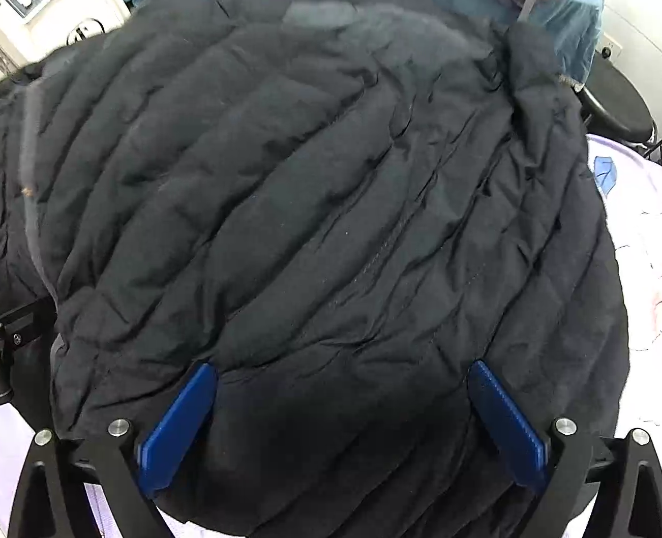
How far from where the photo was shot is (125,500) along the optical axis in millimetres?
43

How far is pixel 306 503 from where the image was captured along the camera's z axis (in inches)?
3.83

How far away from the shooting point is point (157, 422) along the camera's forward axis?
7.3 cm

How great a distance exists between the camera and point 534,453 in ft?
0.192

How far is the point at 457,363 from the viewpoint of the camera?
0.120 metres
